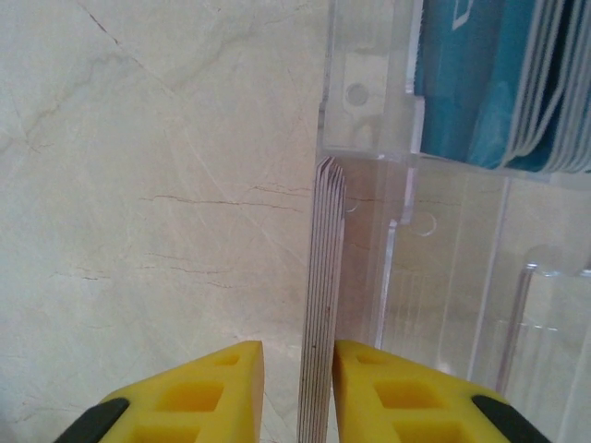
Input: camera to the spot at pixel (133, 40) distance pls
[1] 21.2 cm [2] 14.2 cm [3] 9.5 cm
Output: [2] 14.2 cm
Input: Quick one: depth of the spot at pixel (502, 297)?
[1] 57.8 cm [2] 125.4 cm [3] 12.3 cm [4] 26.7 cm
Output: [3] 12.3 cm
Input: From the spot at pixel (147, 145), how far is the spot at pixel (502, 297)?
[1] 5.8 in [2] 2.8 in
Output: [1] 5.8 in
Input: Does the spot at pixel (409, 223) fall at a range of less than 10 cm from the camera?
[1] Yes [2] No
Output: [2] No
